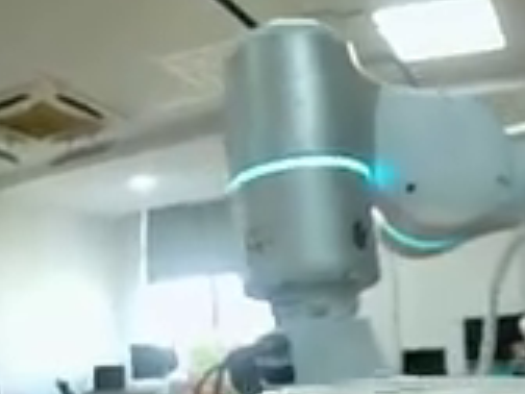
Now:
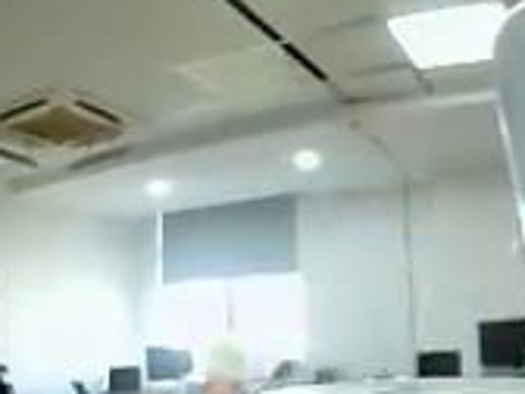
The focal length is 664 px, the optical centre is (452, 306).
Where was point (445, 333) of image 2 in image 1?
[429, 330]
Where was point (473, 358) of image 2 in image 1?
[458, 355]
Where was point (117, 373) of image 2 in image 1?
[101, 372]
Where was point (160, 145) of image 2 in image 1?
[143, 140]
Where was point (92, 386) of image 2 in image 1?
[76, 385]
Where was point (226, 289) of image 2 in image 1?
[210, 286]
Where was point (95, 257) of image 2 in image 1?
[78, 254]
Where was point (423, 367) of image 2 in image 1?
[409, 365]
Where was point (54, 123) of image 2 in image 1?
[36, 118]
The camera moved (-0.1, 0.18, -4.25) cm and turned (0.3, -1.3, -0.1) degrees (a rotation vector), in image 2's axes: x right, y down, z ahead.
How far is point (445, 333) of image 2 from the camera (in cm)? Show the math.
Same point in image 1: (429, 330)
Lens distortion: small
With the camera's turn undone = (429, 330) rotated by (-0.3, 1.3, 0.1) degrees = (444, 333)
Parallax in x = 444 − 445 = -1 px, too small to triangulate
Estimated depth ≈ 491.9 cm
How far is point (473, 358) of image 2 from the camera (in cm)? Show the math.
Same point in image 1: (458, 355)
Lens distortion: small
With the camera's turn undone = (458, 355) rotated by (-0.3, 1.3, 0.1) degrees = (473, 359)
Parallax in y = 359 − 358 = 1 px, too small to triangulate
Estimated depth ≈ 485.9 cm
